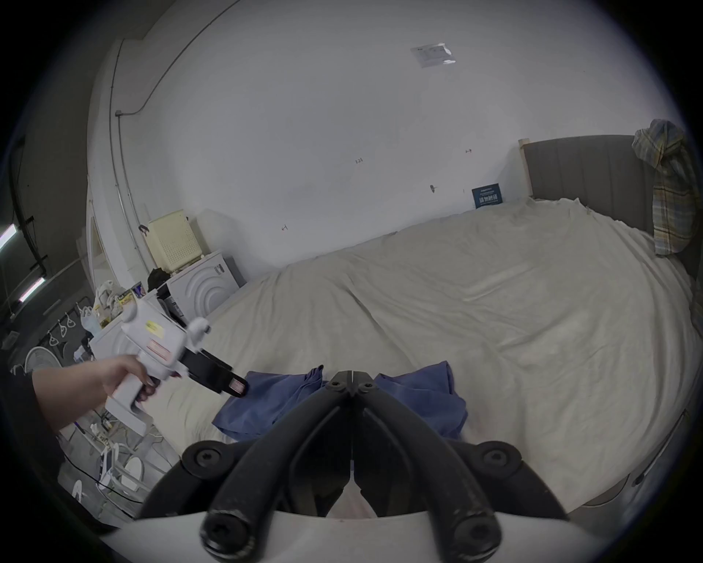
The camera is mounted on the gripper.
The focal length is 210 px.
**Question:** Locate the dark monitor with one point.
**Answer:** Not in the image

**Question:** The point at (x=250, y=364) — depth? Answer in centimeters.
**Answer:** 48.1 centimetres

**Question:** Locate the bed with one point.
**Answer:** (x=495, y=303)

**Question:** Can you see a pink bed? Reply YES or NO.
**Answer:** NO

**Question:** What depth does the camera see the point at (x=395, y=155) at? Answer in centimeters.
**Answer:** 99.0 centimetres

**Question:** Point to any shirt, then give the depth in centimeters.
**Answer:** (x=272, y=400), 28.7 centimetres

